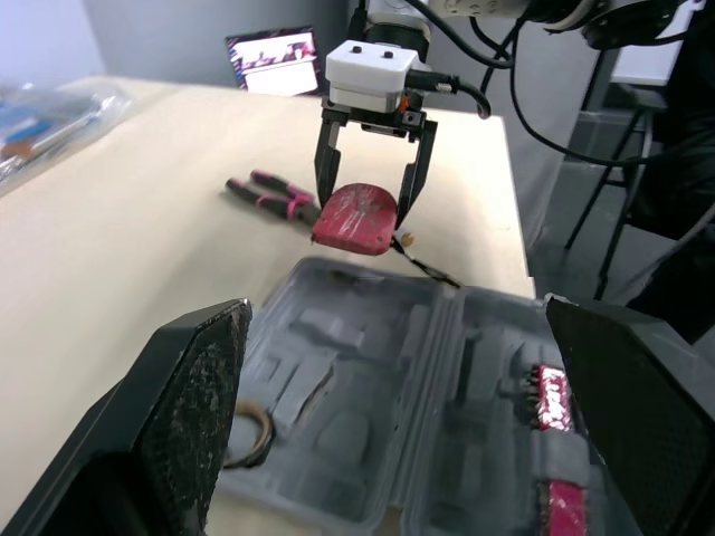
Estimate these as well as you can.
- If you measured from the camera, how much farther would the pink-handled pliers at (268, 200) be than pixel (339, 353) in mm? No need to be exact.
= 158
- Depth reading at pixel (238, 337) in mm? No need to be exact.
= 96
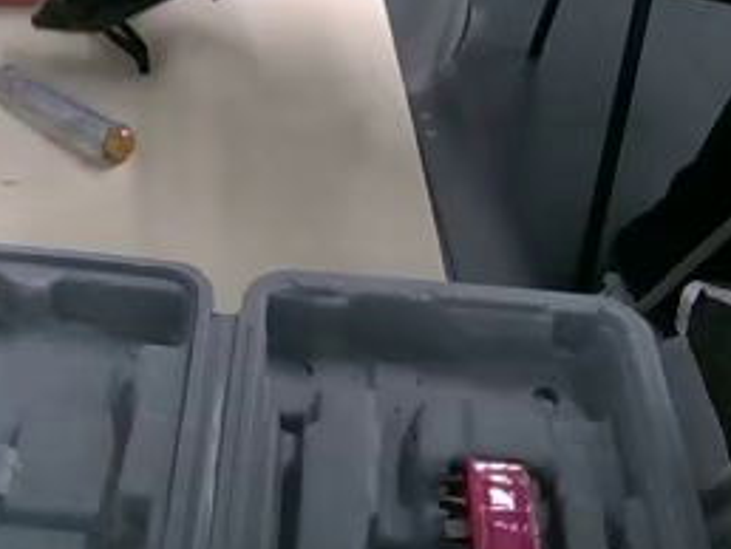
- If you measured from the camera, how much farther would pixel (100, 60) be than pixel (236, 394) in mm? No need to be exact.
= 133
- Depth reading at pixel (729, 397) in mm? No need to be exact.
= 103
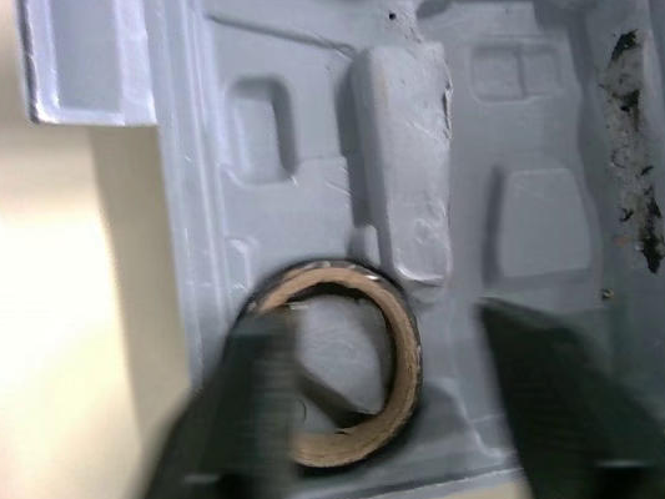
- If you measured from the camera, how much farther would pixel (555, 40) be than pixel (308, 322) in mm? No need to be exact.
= 20
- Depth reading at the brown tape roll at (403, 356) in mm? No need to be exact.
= 103
